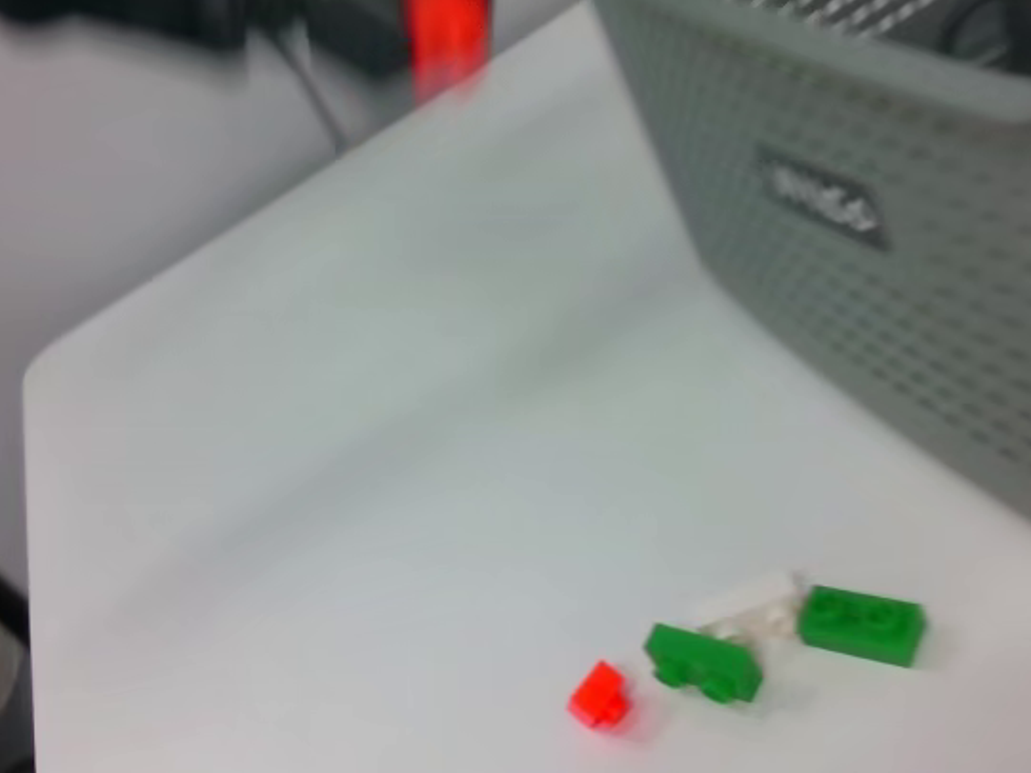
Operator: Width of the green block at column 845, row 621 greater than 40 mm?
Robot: No
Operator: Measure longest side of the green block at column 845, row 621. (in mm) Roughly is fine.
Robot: 33 mm
